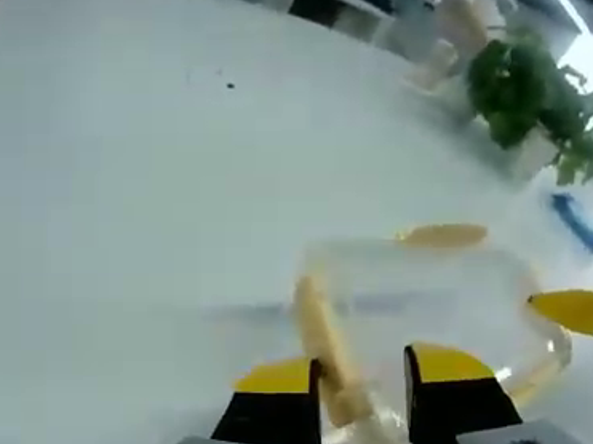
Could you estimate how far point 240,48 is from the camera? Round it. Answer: 50 cm
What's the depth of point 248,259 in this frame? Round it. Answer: 22 cm
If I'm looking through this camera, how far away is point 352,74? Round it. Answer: 63 cm
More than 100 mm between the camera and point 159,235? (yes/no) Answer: Yes
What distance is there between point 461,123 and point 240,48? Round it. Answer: 53 cm
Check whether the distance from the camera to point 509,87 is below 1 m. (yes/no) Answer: Yes
